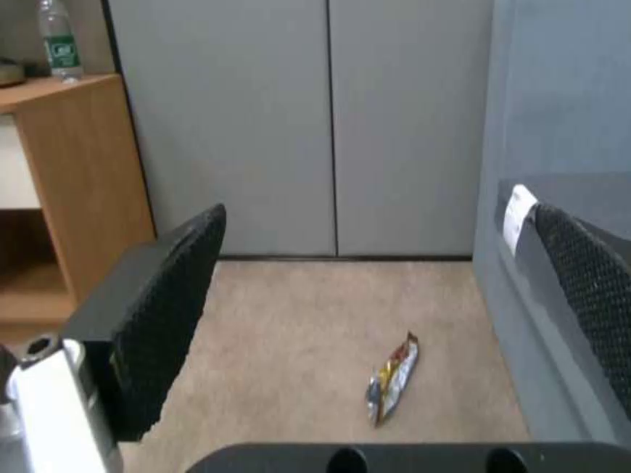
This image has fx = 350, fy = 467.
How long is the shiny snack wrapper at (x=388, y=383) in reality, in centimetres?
19.7
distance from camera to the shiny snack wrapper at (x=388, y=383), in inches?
26.8
